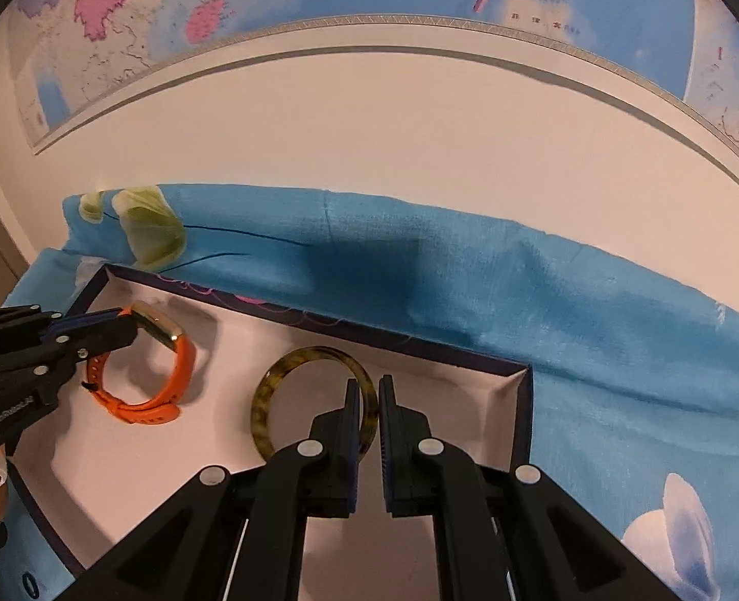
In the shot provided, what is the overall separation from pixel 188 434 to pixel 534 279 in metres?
0.213

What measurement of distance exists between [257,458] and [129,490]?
0.283 ft

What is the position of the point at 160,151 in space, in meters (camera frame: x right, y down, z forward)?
(-0.181, -0.131, 0.205)

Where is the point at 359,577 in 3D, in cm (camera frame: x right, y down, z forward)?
(-0.4, 11.7, 9.4)

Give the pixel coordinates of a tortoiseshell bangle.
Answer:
[283, 371]

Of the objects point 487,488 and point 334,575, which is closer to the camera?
point 487,488

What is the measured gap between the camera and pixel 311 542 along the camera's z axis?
10.5cm

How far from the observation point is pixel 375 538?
4.18 inches

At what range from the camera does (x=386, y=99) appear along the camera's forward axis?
5.62 inches

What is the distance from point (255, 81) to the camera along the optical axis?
5.85 inches

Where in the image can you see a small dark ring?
(29, 583)

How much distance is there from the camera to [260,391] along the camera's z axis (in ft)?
0.462

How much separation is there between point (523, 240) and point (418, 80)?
106mm

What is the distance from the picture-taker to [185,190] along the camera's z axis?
0.218 m

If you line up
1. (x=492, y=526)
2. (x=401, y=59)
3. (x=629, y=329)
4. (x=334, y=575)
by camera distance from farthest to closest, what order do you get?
(x=629, y=329) > (x=401, y=59) > (x=334, y=575) > (x=492, y=526)

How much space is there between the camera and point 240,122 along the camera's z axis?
0.173 meters

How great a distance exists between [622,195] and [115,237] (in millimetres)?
461

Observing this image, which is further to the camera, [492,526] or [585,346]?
[585,346]

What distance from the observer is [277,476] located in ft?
0.199
